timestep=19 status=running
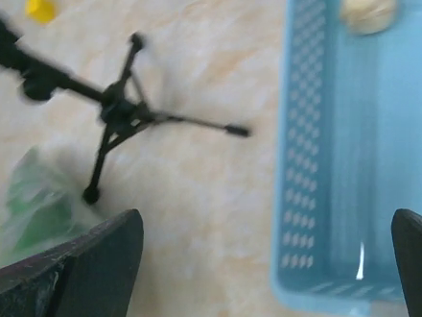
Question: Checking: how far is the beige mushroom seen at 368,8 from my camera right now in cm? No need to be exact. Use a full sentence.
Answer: From the viewpoint of this photo, the beige mushroom seen at 368,8 is 32 cm away.

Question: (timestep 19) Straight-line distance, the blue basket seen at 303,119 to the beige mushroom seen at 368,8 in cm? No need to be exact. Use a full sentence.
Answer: The distance from the blue basket seen at 303,119 to the beige mushroom seen at 368,8 is 11 cm.

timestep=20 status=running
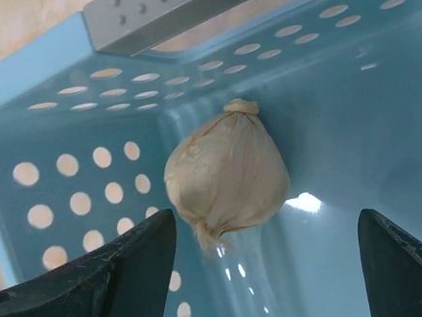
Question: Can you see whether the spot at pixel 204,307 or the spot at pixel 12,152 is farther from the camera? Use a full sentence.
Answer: Ranking the spot at pixel 204,307 and the spot at pixel 12,152 by depth, the farther comes out as the spot at pixel 204,307.

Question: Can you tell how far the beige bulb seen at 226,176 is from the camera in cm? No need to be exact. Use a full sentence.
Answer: The beige bulb seen at 226,176 appears at a camera distance of 15 cm.

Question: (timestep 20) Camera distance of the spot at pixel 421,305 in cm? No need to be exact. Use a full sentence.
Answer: The distance from the camera to the spot at pixel 421,305 is 8 cm.

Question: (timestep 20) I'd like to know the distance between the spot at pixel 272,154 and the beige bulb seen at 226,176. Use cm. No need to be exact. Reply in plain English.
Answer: Straight-line distance, the spot at pixel 272,154 to the beige bulb seen at 226,176: 2 cm.

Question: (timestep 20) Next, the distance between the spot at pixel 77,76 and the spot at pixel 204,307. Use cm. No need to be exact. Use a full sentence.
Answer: The 3D distance between the spot at pixel 77,76 and the spot at pixel 204,307 comes to 12 cm.

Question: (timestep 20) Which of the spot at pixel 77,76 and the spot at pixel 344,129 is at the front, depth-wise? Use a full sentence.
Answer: Looking at the spot at pixel 77,76 and the spot at pixel 344,129, what sits nearer the lens is the spot at pixel 77,76.

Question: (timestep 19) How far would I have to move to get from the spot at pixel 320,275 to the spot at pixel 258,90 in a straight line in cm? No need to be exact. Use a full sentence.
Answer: Measured in 3D, the distance from the spot at pixel 320,275 to the spot at pixel 258,90 is 18 cm.

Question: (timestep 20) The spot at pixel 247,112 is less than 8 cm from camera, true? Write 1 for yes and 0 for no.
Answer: 0

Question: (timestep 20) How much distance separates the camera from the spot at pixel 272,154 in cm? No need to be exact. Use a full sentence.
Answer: The range from the camera to the spot at pixel 272,154 is 15 cm.

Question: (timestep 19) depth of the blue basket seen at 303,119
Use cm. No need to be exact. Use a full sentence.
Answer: Measured from the camera, the blue basket seen at 303,119 is 31 cm away.

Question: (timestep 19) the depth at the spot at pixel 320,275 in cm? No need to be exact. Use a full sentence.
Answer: The spot at pixel 320,275 lies at roughly 32 cm from the camera.

